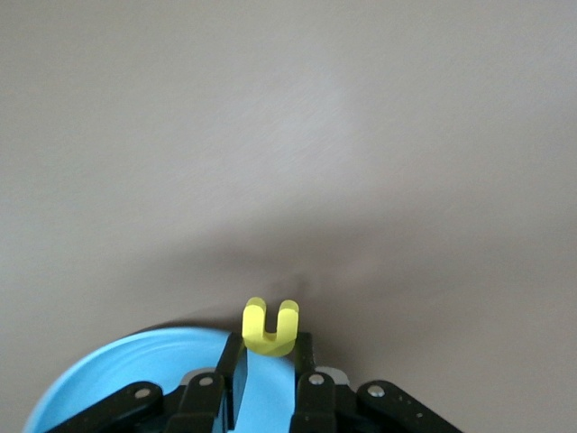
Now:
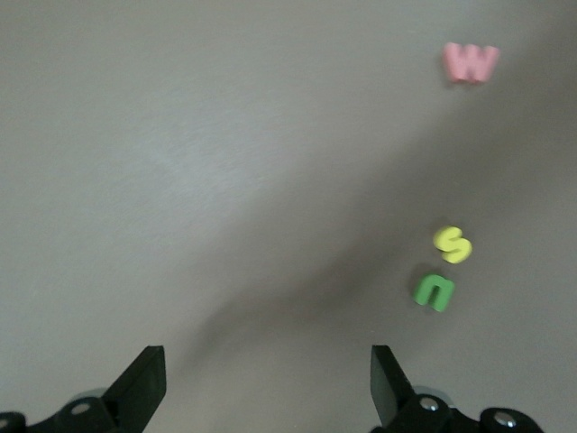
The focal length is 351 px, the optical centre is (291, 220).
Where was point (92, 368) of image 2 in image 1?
[469, 298]
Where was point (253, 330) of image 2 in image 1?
out of view
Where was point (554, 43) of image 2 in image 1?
out of view
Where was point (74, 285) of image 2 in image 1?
[489, 212]
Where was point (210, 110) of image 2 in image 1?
out of view
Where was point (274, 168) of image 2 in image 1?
out of view
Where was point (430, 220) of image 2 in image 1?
out of view
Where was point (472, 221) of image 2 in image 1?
out of view
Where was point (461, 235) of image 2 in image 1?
out of view
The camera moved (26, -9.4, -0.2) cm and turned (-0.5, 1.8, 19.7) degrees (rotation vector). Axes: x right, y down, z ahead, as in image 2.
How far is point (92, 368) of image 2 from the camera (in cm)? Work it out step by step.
In image 1: (469, 298)
Lens distortion: small
Without the rotation = (469, 298) rotated by (0.5, -1.8, -19.7) degrees = (470, 232)
Disparity in x = 470 - 92 = 378 px
Pixels from centre = 470 - 291 = 179 px
Depth = (focal length * move right - pixels from centre * move ahead) / disparity = (351 * 26 - 179 * (-0.2)) / 378 = (9126 - (-35.8)) / 378 = 9161.8 / 378 = 24.2 cm
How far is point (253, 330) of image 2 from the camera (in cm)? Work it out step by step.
In image 1: out of view, so can't triangulate
Depth: about 24.5 cm
